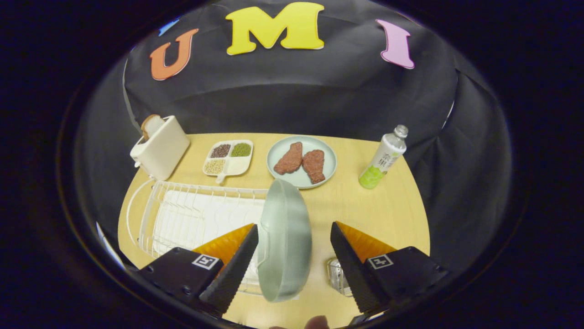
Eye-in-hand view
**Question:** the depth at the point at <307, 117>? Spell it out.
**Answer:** six hundred one millimetres

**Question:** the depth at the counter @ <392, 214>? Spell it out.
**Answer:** three hundred twenty-four millimetres

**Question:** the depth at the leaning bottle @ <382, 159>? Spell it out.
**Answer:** two hundred ninety-two millimetres

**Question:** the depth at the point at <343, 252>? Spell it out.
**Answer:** ninety-five millimetres

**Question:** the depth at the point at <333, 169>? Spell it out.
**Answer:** four hundred six millimetres

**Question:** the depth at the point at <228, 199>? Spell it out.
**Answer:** three hundred thirty-nine millimetres

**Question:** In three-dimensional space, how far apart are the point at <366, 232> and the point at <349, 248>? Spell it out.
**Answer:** two hundred seventy-one millimetres

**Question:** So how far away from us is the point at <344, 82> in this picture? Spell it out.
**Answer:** four hundred forty-six millimetres

